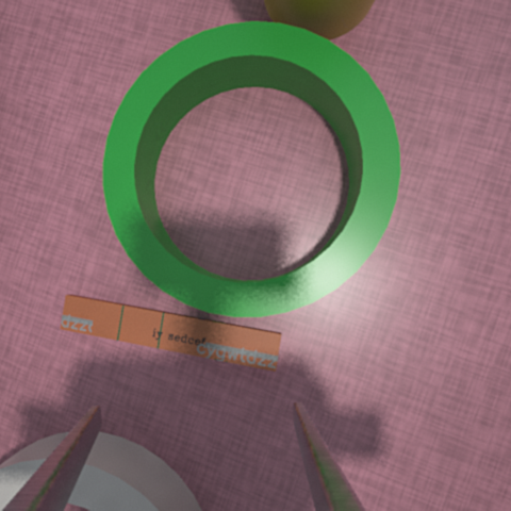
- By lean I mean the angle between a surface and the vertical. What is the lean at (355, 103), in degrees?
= 90
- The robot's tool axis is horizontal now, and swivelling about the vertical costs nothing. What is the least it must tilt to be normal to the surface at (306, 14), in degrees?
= 6
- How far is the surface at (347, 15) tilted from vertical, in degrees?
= 6
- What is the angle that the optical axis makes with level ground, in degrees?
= 87
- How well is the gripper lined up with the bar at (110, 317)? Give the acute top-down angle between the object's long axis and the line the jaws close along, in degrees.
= 11
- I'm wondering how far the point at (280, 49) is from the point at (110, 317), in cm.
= 12
